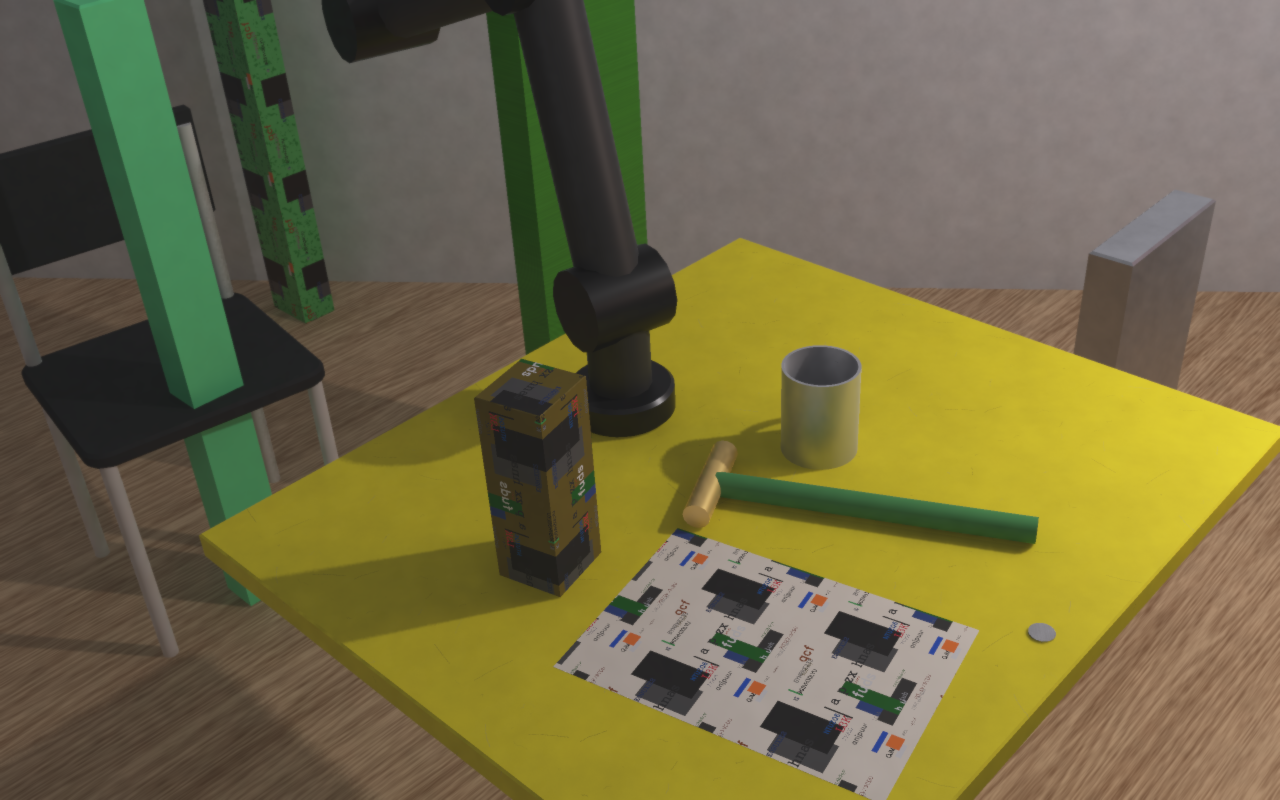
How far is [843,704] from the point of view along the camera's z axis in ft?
3.412

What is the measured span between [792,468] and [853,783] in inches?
15.83

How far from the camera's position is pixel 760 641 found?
110.5 cm

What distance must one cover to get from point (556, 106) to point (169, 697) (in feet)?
5.031

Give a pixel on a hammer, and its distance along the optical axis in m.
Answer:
[844,502], 1.226 m

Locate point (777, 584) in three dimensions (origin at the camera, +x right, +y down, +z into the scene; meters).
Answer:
(0.124, 0.166, 1.165)

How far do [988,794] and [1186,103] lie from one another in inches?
72.51

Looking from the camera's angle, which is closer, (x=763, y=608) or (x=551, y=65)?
(x=763, y=608)

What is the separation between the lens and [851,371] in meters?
1.307

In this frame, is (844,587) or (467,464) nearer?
(844,587)

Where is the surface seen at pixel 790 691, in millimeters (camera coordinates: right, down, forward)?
(123, 238, 1055)

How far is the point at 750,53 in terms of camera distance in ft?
10.280

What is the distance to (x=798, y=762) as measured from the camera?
0.993m

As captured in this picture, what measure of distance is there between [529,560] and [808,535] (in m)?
0.265

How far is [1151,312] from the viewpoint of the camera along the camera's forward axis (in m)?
2.131

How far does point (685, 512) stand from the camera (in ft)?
4.045

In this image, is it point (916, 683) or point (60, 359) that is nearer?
point (916, 683)

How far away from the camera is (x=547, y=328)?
2.360 metres
